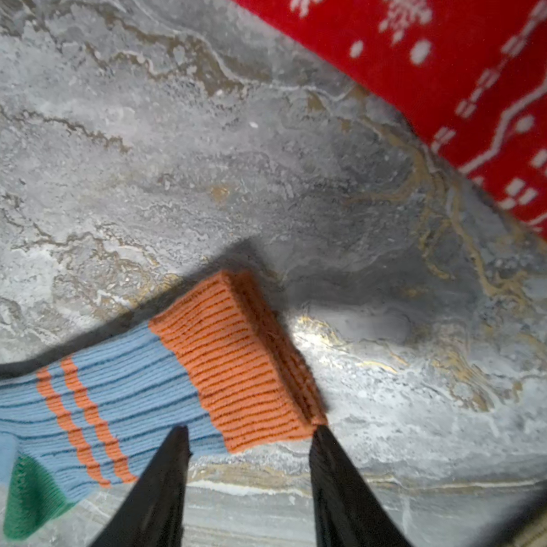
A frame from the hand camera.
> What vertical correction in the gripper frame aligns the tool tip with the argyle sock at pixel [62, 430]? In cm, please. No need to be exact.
7 cm down
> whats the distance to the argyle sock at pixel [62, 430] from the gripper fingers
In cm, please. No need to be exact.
~14 cm
